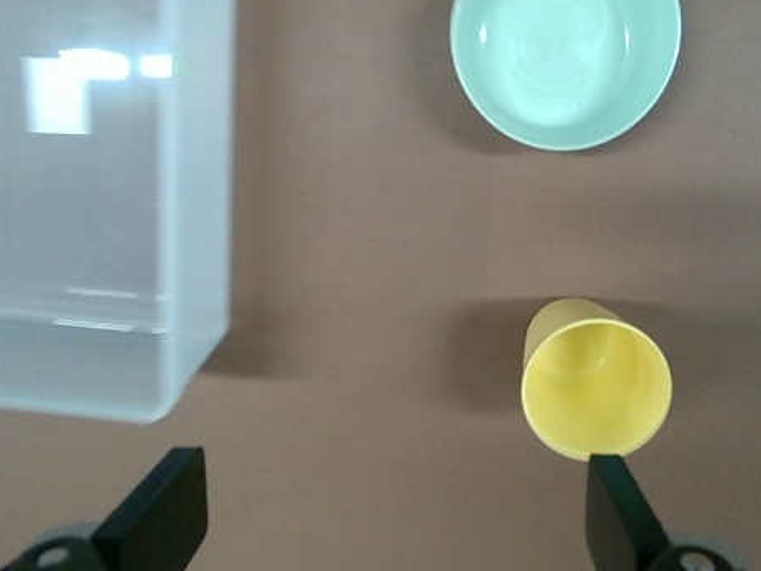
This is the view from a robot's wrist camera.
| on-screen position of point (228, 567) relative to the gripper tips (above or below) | below |
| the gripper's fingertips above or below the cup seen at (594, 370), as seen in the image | below |
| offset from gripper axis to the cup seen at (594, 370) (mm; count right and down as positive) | +108, +39 |
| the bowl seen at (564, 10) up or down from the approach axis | up |
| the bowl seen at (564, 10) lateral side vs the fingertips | right |
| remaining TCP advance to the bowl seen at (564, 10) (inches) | 9 |
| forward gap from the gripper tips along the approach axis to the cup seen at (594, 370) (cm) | 24 |
